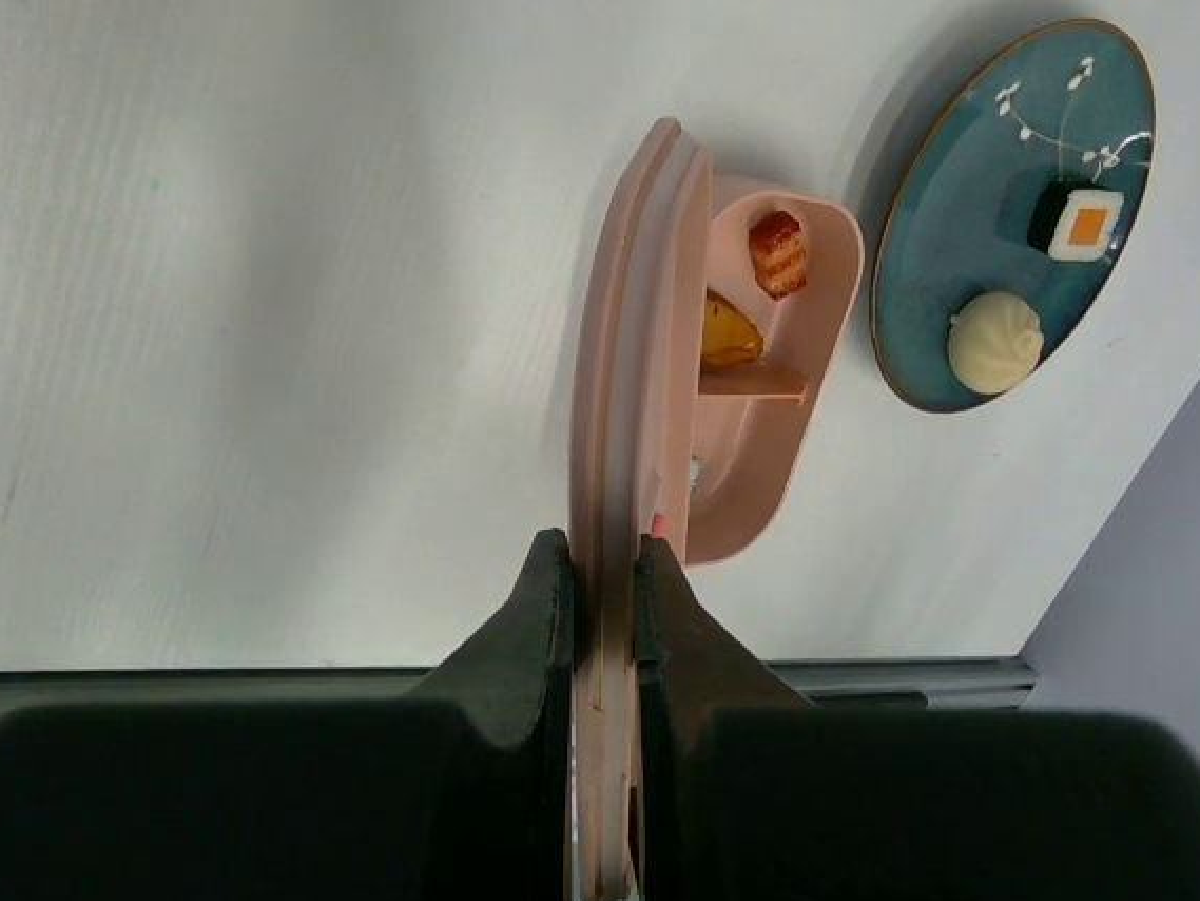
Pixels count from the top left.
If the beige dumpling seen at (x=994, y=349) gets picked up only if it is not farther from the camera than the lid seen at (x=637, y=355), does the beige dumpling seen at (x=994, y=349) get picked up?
no

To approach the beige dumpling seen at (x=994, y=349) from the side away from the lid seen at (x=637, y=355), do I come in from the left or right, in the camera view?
right

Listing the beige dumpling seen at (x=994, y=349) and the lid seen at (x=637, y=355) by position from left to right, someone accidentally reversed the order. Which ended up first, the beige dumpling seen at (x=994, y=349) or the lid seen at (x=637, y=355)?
the beige dumpling

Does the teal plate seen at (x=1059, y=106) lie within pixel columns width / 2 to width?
yes

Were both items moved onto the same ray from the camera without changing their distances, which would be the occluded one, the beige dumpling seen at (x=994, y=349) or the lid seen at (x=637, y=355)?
the beige dumpling

